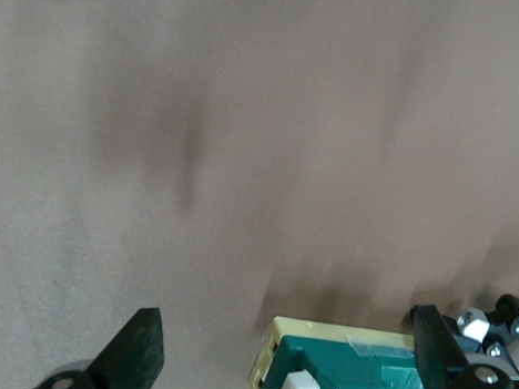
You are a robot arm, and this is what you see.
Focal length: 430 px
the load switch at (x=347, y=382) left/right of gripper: right
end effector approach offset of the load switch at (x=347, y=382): 3.2 centimeters
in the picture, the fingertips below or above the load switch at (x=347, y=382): above
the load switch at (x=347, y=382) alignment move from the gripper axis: right: 2.6 centimeters and down: 5.0 centimeters
